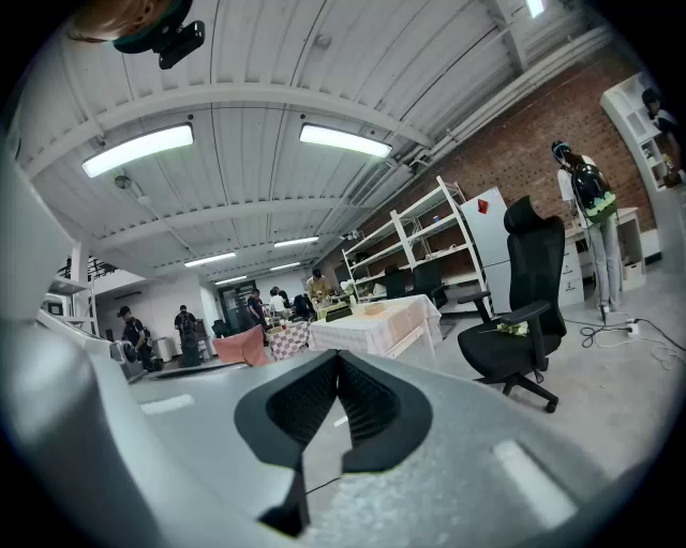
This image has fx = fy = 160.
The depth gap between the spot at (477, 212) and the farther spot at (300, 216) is two hundred ten centimetres.
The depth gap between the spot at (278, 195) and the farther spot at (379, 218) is one hundred fourteen centimetres.
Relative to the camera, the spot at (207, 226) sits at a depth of two hundred sixty-one centimetres.
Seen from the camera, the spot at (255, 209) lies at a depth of two hundred fifty-four centimetres.
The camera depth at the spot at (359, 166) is two hundred fifty centimetres.
